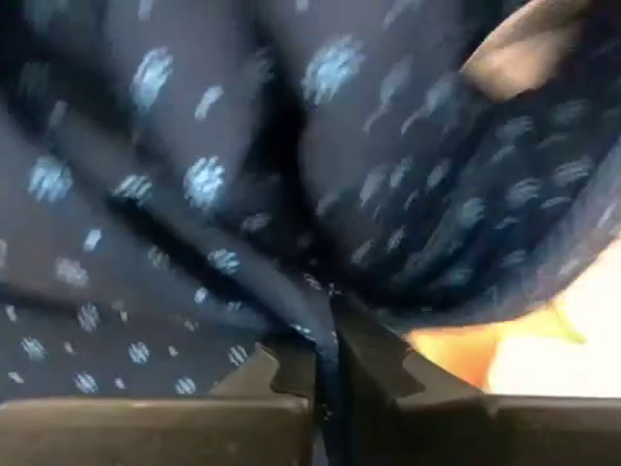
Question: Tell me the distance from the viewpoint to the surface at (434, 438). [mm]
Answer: 45

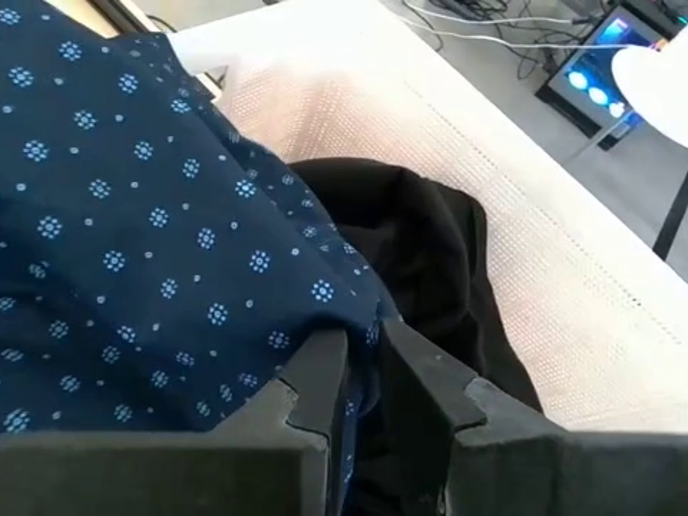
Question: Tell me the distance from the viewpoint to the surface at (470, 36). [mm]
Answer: 2512

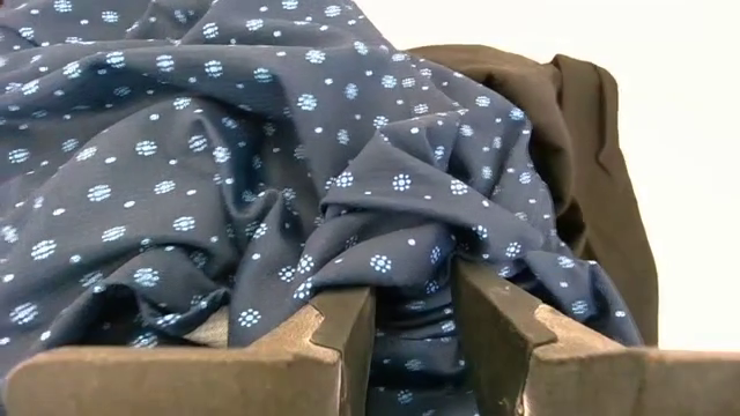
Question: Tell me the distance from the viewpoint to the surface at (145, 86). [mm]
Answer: 126

